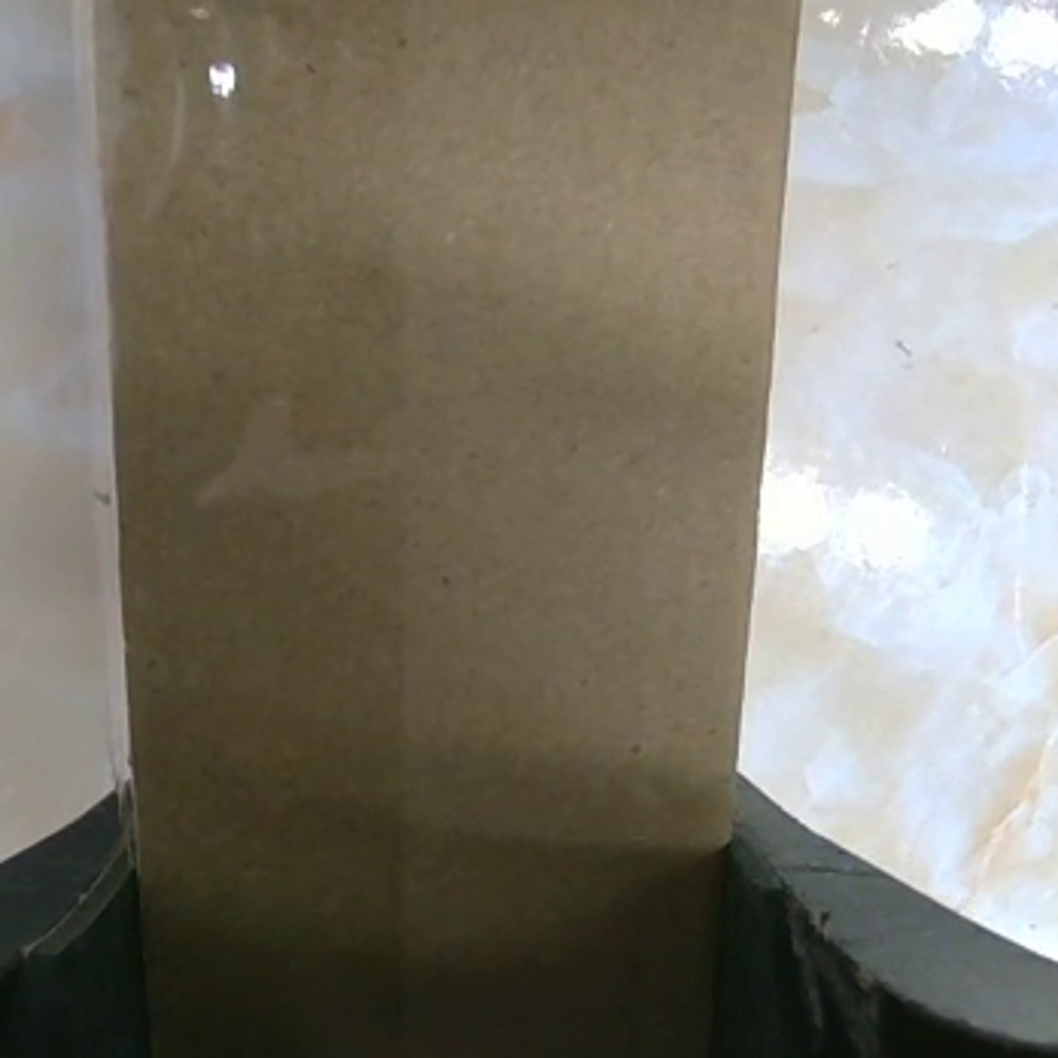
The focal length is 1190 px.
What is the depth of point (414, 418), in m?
0.090
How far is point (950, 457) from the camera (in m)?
0.189
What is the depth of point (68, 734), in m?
0.192
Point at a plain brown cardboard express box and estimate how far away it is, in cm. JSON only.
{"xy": [448, 135], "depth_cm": 8.5}
